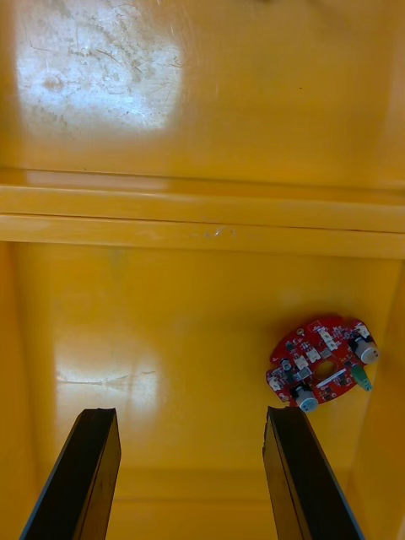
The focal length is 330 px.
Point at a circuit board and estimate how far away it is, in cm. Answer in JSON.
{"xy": [307, 353], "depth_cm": 26.2}
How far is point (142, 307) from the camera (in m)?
0.26
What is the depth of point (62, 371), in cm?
27.9
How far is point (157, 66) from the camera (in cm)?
21.4
